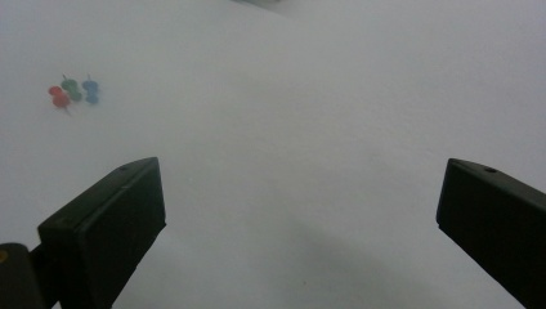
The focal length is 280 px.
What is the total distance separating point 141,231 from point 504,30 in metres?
0.291

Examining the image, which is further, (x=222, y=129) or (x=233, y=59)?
(x=233, y=59)

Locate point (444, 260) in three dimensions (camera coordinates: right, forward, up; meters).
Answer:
(0.087, 0.140, -0.054)

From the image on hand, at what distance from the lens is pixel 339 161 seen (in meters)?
0.165

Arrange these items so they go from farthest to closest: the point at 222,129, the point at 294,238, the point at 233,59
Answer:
the point at 233,59 > the point at 222,129 > the point at 294,238

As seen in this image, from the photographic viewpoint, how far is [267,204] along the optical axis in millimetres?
152

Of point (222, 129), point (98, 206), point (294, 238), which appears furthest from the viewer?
point (222, 129)

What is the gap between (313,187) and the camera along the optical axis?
157mm

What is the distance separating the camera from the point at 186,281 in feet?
0.438

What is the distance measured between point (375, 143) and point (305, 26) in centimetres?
11.2

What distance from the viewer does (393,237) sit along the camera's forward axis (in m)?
0.145

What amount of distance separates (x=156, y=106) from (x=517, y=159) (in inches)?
8.92

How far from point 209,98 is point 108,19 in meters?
0.118

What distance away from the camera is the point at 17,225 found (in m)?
0.145

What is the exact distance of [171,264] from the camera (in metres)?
0.137

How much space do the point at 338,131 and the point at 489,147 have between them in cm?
9.4

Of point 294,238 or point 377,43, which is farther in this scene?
point 377,43

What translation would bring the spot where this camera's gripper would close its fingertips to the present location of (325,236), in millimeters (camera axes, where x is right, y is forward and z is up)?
(18, 32, -36)

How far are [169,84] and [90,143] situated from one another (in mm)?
61

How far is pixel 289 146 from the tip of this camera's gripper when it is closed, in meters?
0.058

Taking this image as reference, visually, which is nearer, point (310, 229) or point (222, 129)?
point (310, 229)

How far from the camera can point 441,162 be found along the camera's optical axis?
16.6 centimetres

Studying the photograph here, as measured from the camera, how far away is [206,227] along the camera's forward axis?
14.6cm

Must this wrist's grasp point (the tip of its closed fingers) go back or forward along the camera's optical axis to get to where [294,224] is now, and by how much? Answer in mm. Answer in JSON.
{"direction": "forward", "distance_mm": 35}

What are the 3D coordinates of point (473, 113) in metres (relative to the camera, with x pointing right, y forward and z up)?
(0.132, 0.183, 0.027)

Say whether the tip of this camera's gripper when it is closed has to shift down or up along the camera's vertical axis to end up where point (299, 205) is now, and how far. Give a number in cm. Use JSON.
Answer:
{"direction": "down", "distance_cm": 2.1}

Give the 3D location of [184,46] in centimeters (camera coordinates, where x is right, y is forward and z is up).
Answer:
(-6.5, 20.7, 8.0)
